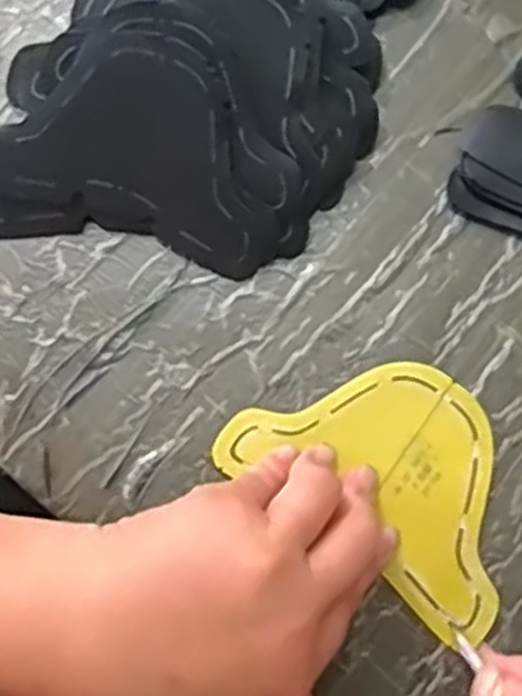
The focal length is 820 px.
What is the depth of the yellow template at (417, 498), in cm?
35.6
